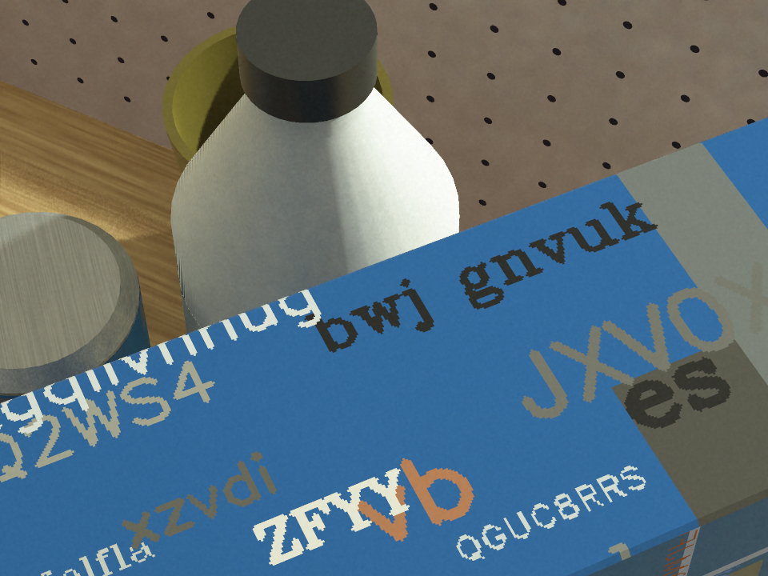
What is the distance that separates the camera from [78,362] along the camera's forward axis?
416 mm

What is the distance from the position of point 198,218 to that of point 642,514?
0.200m

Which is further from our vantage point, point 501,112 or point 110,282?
point 501,112

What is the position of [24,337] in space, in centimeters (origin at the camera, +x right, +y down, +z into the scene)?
(-8.2, 1.1, 41.8)

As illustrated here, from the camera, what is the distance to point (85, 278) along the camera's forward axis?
428 mm

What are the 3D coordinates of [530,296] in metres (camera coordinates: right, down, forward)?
(0.021, 0.001, 0.263)

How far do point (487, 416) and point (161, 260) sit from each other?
361mm

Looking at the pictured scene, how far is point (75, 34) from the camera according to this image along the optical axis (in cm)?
87.3

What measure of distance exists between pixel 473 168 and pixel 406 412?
557 mm

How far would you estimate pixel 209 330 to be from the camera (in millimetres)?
260

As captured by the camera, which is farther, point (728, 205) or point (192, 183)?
point (192, 183)

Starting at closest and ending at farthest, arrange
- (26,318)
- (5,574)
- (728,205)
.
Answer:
(5,574) → (728,205) → (26,318)

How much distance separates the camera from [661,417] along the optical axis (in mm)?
251

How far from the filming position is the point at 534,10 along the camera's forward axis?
712 mm

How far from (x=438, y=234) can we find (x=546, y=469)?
0.182m

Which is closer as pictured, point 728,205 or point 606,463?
point 606,463

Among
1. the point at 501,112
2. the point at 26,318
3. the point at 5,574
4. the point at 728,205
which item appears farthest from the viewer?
the point at 501,112

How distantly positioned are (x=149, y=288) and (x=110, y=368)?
0.340 metres

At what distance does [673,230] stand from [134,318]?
0.186 meters

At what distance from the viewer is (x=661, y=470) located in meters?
0.246

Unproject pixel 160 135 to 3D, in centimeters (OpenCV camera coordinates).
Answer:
(-11.0, -7.5, 90.2)

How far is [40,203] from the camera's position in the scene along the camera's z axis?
61.5 cm

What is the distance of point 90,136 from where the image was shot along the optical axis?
63.3 centimetres
